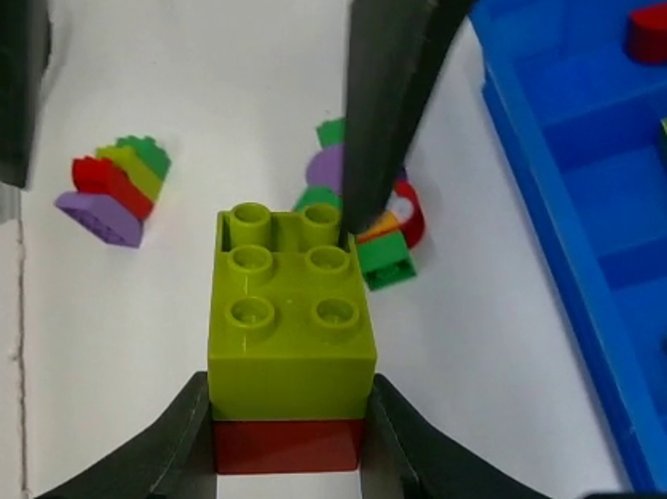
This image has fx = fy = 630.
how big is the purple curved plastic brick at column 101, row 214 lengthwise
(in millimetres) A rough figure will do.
About 62 mm

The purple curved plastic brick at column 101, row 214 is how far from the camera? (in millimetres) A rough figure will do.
About 438 mm

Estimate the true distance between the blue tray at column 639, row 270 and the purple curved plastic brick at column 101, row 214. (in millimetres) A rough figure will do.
About 339 mm

